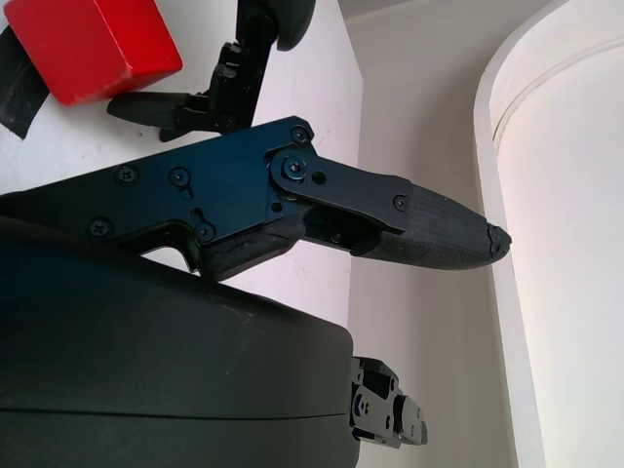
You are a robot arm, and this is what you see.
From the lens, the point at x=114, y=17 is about 17.1 cm away.
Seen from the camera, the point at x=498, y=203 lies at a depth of 65.8 cm.
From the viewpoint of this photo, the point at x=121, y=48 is 17.3 cm away.
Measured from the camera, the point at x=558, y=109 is 83.3 cm away.
